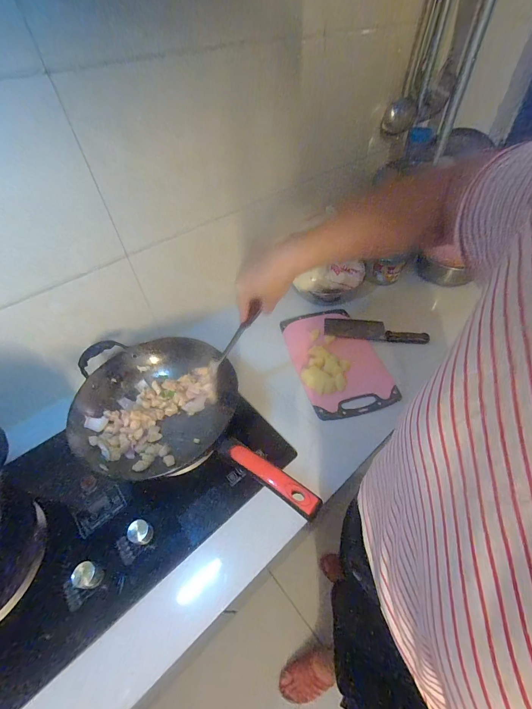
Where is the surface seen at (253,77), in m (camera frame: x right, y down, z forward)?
(-0.029, -0.636, 0.689)

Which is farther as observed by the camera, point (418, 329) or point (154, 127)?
point (418, 329)

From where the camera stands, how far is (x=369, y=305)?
100.0cm

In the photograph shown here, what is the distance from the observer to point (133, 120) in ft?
1.995

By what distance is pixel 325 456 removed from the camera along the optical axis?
0.635m

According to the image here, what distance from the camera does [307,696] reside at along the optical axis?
90.3cm

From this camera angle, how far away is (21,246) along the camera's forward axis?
0.564 m

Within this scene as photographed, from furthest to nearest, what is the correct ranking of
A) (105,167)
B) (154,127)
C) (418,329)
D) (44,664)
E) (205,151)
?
(418,329) > (205,151) > (154,127) > (105,167) > (44,664)

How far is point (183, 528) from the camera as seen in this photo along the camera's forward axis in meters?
0.555

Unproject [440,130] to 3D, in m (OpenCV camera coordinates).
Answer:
(0.560, -0.721, 0.967)

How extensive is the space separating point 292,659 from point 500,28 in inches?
76.29

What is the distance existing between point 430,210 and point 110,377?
1155 millimetres

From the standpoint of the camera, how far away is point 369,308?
1.000 m

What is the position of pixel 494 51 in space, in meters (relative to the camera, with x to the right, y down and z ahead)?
(0.633, -0.840, 0.832)

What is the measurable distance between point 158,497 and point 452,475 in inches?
20.97

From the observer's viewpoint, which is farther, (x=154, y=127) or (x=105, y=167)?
(x=154, y=127)

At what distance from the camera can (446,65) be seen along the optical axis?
2.841ft

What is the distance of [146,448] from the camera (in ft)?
1.944

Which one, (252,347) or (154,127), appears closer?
(154,127)

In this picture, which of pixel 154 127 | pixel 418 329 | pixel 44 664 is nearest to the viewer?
pixel 44 664

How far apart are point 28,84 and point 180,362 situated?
519 millimetres

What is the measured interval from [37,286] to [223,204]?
476 mm

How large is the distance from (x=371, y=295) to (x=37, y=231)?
90.1 cm
